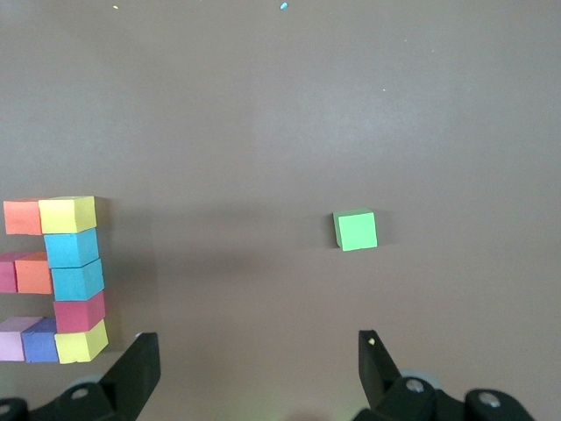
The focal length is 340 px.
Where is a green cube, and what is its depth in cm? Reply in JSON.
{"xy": [354, 231], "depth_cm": 56.5}
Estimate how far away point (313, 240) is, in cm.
63.0
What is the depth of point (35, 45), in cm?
59.1
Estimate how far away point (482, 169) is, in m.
0.597
